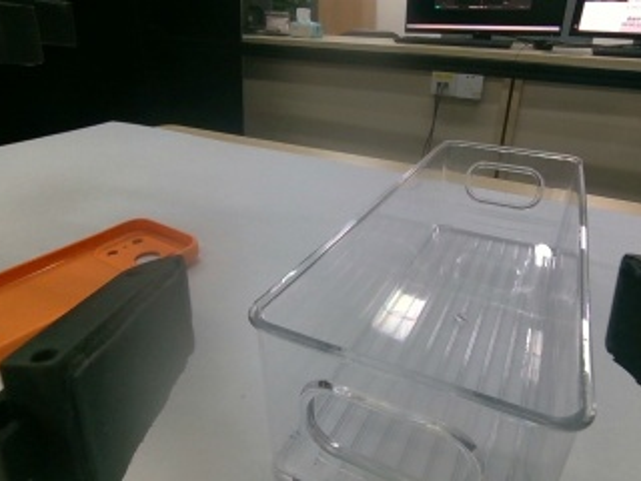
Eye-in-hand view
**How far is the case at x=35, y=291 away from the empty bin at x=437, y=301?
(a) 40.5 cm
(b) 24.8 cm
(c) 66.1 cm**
b

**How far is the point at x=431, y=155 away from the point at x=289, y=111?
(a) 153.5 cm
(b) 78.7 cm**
a

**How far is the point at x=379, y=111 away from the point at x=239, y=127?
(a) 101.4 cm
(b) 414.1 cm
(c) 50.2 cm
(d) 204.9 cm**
c

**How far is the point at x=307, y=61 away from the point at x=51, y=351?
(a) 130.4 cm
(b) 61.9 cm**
a

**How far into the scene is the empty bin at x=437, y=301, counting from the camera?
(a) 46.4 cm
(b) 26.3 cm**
b

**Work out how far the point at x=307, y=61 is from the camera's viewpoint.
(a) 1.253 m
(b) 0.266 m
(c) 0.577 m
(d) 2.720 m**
a

